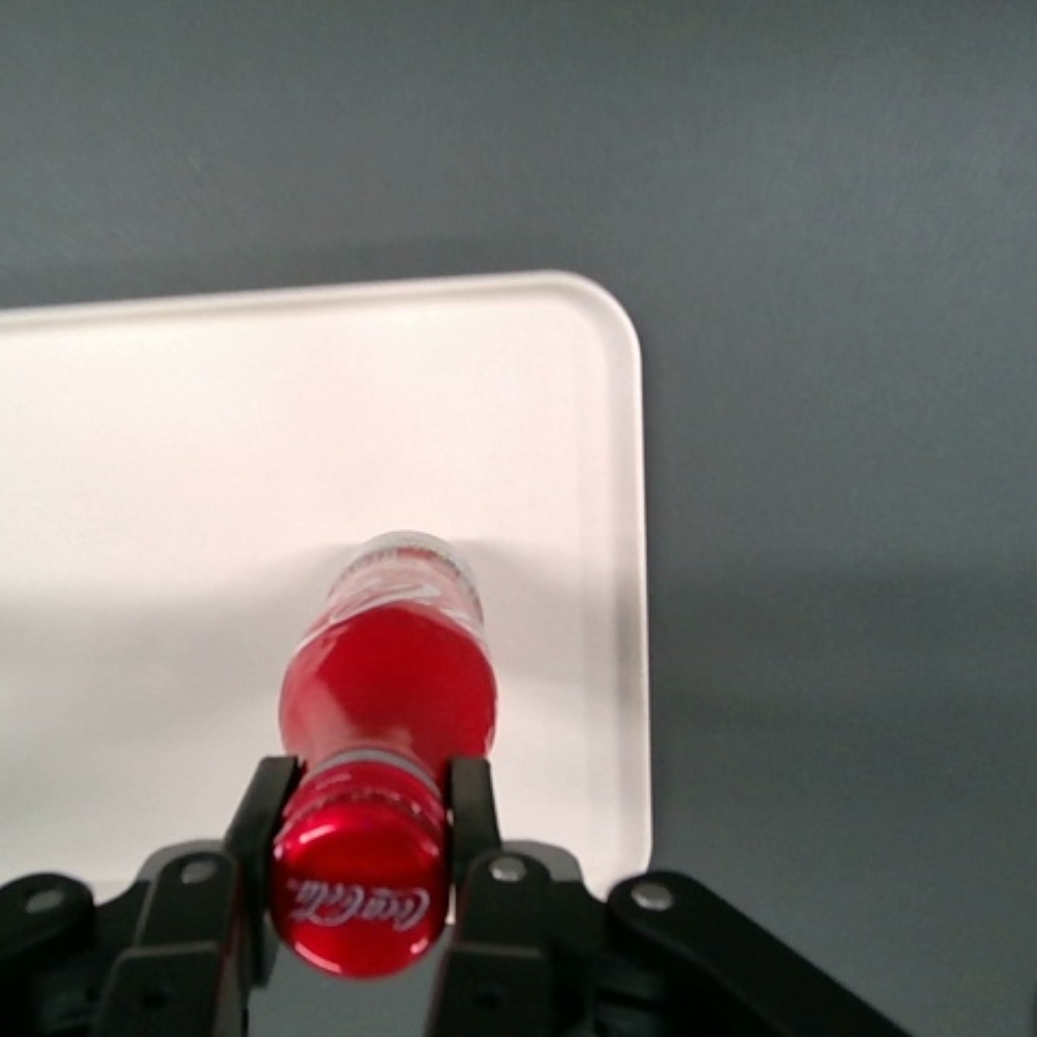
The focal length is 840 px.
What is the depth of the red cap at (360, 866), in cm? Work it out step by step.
Real size ≈ 3.2 cm
Endpoints: (360, 760), (360, 977)
Apparent size = 977 − 760 = 217 px
Depth = focal length × real size ÷ apparent size = 840 × 3.2 ÷ 217 = 12.4 cm
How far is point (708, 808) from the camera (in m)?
0.357
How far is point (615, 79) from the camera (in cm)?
31.7
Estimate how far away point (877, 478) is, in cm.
33.4
